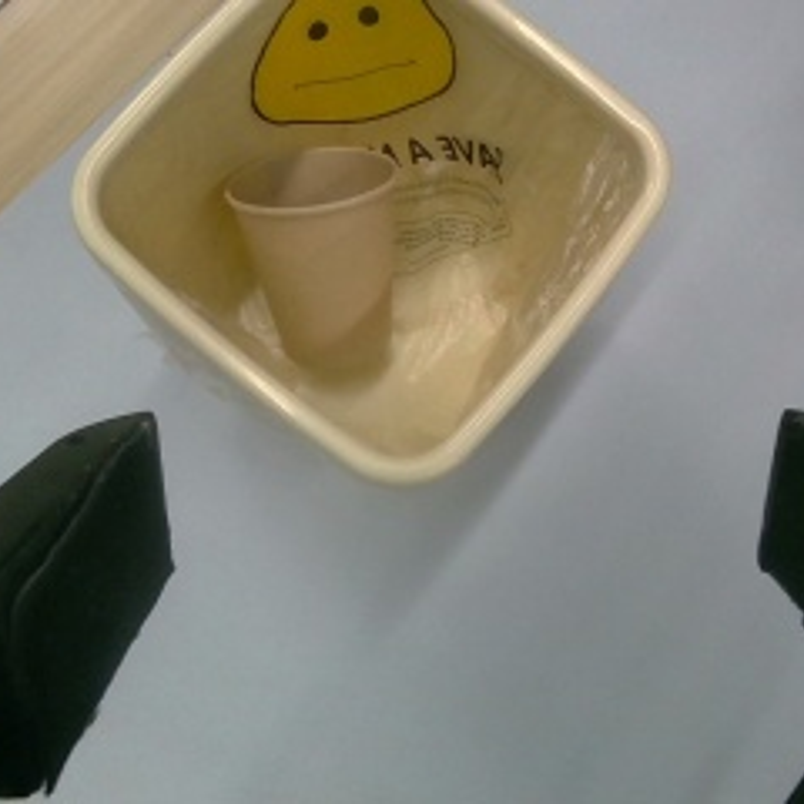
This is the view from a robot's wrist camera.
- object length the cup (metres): 0.104
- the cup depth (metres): 0.337
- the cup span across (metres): 0.067
